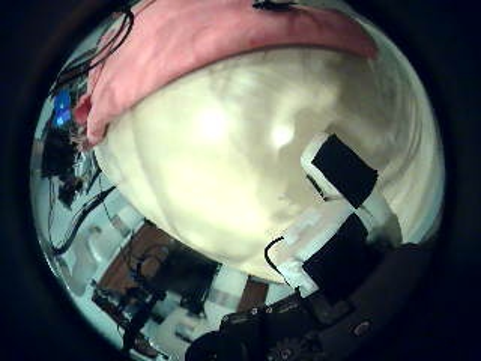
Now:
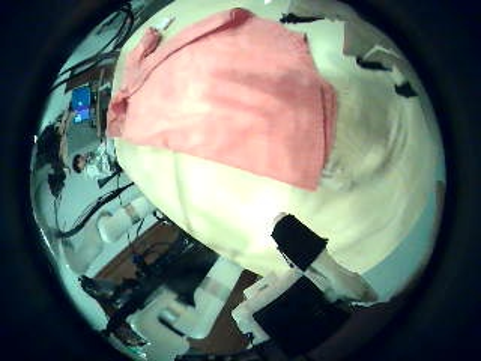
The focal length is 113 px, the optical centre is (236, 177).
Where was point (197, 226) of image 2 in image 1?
[196, 241]
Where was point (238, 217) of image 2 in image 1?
[251, 241]
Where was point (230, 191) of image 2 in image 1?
[244, 218]
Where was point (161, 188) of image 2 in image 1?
[145, 200]
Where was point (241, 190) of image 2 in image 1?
[261, 218]
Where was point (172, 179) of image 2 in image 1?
[156, 193]
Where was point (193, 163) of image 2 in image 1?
[182, 178]
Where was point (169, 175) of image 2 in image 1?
[151, 188]
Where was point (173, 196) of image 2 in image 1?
[161, 210]
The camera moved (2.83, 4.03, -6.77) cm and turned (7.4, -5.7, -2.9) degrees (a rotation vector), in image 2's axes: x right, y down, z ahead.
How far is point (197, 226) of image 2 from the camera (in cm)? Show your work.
Same point in image 1: (196, 241)
Lens distortion: too large to triangulate
Depth by eye ≈ 29.3 cm
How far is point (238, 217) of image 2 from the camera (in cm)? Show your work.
Same point in image 1: (251, 241)
Lens distortion: too large to triangulate
Depth by eye ≈ 20.3 cm
